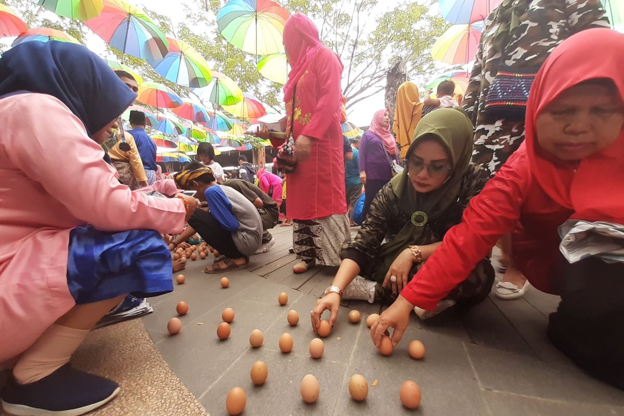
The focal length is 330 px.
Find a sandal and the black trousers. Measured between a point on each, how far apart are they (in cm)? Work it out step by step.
Sandal: at (227, 268), depth: about 186.4 cm
Black trousers: at (214, 234), depth: about 187.3 cm
Offset in the image plane: about 20.6 cm
Depth offset = 187.3 - 186.4 = 0.9 cm
Straight-line distance = sqrt(offset in the image plane^2 + depth offset^2) = sqrt(20.6^2 + 0.9^2) = 20.6 cm
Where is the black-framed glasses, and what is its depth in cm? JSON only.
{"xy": [430, 168], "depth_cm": 108.2}
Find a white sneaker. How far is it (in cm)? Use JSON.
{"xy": [437, 310], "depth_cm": 113.2}
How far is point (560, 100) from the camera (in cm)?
85.7
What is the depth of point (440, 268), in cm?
95.0
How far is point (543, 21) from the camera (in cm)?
117.1
